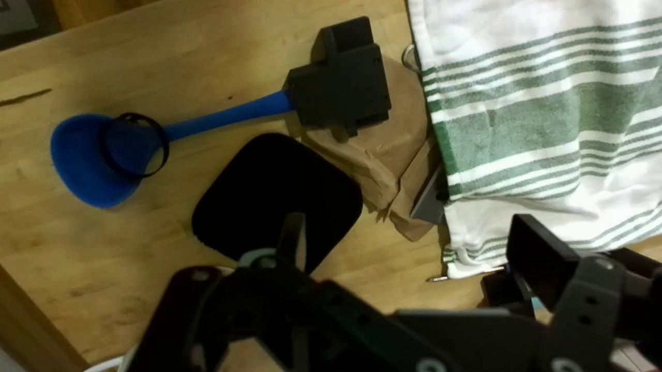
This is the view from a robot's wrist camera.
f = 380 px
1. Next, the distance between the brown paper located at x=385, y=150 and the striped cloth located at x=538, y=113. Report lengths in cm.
16.5 cm
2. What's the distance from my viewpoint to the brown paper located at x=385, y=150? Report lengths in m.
0.409 m
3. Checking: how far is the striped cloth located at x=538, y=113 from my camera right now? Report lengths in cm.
40.1 cm
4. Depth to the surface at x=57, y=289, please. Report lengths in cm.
45.1 cm
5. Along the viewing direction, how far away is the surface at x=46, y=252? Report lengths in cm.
42.9 cm
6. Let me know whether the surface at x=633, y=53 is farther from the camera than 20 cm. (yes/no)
Yes
